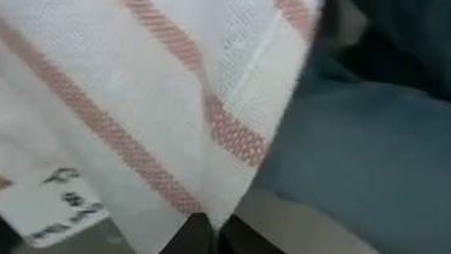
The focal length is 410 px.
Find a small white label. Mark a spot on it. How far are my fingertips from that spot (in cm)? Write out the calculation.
Where the fingertips would meet: at (214, 231), depth ≈ 11.0 cm
Small white label: at (43, 213), depth ≈ 16.1 cm
Ahead = object depth - fingertip depth = 16.1 - 11.0 = 5.1 cm
Right of the fingertips ≈ -6.4 cm
Down from the fingertips ≈ 0.2 cm
Total distance = sqrt(ahead^2 + right^2 + down^2) = sqrt(5.1^2 + (-6.4)^2 + 0.2^2) = 8.2 cm
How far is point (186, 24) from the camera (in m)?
0.136
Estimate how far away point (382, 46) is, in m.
0.550
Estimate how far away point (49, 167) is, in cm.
15.5
